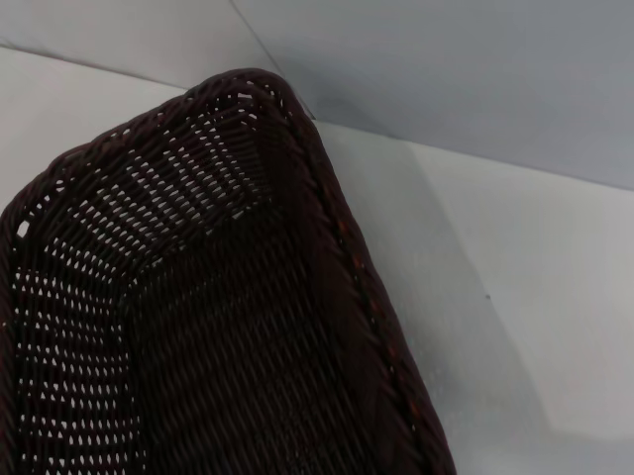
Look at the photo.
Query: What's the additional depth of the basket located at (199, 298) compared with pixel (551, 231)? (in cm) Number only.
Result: 6.8
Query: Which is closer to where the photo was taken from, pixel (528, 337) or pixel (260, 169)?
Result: pixel (528, 337)
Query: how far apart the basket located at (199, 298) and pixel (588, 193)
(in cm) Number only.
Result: 24.4
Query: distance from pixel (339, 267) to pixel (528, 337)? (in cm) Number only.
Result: 11.3
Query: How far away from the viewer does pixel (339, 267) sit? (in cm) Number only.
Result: 26.7
